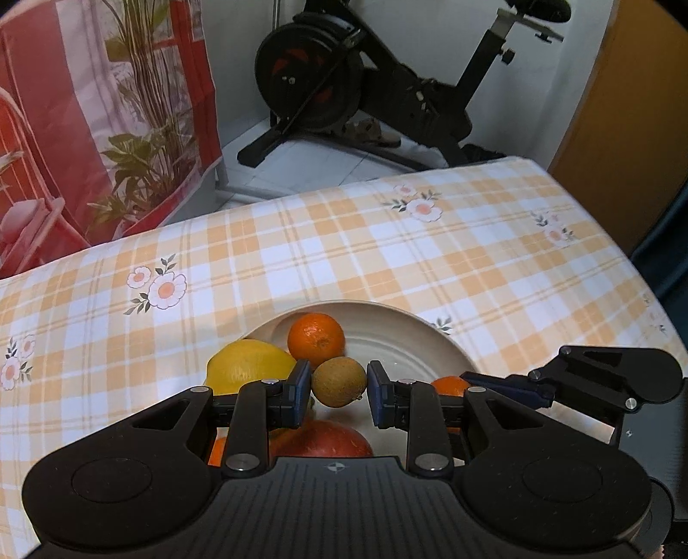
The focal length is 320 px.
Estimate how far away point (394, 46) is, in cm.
98.7
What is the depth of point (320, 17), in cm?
77.8
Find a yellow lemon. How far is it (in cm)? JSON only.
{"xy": [242, 361], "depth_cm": 16.8}
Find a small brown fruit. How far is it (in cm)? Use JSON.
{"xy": [338, 383], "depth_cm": 14.8}
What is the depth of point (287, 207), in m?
0.327
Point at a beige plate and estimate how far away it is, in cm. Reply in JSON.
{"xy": [409, 348], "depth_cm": 22.7}
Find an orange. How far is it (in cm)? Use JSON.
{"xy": [316, 336], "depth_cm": 20.2}
